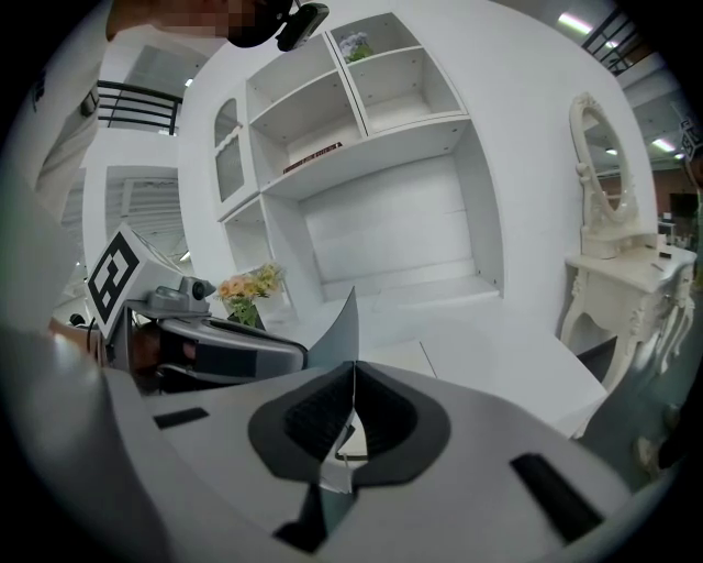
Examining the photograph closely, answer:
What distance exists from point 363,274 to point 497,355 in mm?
586

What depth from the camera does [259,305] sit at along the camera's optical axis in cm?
75.3

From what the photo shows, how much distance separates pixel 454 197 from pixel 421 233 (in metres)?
0.197

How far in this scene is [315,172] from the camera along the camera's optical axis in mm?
491

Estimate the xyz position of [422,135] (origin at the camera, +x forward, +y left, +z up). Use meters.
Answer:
(0.370, -0.200, 0.425)

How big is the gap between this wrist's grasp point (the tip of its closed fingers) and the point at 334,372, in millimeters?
16

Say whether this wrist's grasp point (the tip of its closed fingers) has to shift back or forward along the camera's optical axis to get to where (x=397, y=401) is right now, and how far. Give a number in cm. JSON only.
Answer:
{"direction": "back", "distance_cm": 4.2}

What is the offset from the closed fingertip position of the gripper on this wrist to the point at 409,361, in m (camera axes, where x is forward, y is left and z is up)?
(0.179, -0.111, -0.097)

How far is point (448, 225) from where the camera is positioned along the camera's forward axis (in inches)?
23.01

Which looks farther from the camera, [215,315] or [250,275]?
[215,315]

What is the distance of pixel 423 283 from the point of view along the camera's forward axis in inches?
26.01

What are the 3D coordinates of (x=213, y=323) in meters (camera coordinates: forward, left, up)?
(0.118, 0.124, -0.038)

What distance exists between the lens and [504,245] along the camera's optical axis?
1.127 feet

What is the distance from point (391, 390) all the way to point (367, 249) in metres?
0.669

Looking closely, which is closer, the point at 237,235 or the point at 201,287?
the point at 201,287

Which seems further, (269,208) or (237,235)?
(237,235)

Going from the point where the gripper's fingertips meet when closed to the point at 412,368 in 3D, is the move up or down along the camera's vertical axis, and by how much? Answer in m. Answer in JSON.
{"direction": "down", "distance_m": 0.101}

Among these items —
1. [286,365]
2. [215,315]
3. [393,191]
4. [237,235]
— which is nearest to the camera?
[286,365]

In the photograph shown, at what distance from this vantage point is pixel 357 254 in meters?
0.728

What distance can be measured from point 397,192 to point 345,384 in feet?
2.258

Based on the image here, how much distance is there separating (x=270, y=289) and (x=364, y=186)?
54.2cm

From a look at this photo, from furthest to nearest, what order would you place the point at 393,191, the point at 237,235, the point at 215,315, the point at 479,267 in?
the point at 215,315 > the point at 237,235 > the point at 393,191 > the point at 479,267

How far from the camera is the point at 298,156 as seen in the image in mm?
669

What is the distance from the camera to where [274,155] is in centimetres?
58.2

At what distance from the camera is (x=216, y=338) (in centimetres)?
8.7

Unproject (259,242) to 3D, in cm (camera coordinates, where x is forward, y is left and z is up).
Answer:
(80.2, 50.2, 20.8)

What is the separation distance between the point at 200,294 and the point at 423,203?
70.4cm
